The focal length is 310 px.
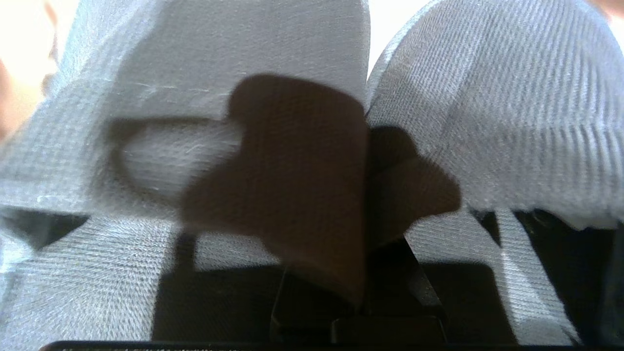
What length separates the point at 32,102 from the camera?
42.5 centimetres

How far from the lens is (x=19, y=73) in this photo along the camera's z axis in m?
0.416

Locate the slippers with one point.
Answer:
(302, 161)

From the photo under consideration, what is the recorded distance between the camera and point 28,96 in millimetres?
424

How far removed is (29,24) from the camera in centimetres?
39.9
